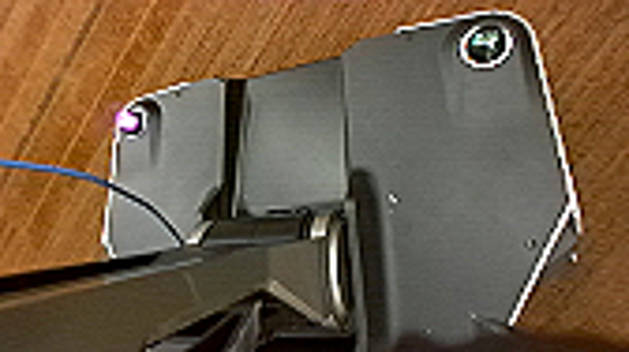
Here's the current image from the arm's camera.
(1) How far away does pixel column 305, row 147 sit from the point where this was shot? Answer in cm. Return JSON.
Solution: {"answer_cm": 48.8}
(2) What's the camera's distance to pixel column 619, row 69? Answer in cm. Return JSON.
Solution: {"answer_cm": 56.1}
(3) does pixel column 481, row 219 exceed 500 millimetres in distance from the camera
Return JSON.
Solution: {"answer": false}
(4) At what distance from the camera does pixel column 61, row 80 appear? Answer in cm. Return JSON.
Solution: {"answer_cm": 100.9}
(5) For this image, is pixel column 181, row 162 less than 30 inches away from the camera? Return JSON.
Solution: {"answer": true}
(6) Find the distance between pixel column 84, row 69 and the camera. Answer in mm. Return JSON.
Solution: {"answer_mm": 979}
